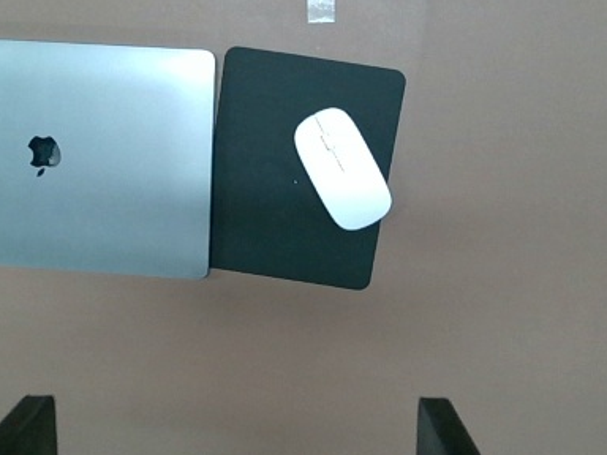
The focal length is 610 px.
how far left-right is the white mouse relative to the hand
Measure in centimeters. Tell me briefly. 6.5 centimetres to the right, roughly.
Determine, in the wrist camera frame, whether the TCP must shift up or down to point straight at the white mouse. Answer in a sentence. Camera frame says up.
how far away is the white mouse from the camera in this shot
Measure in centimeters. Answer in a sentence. The depth is 52.9 centimetres.
